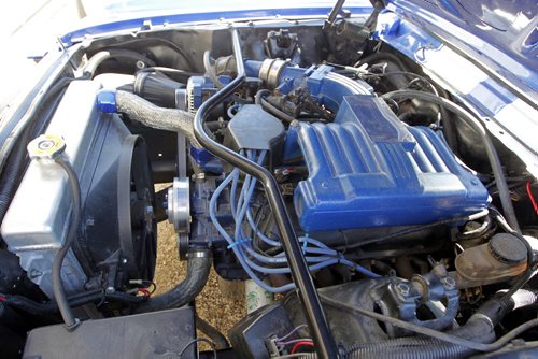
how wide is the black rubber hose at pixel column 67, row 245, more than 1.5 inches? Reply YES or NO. NO.
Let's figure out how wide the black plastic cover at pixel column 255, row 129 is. About 5.3 inches.
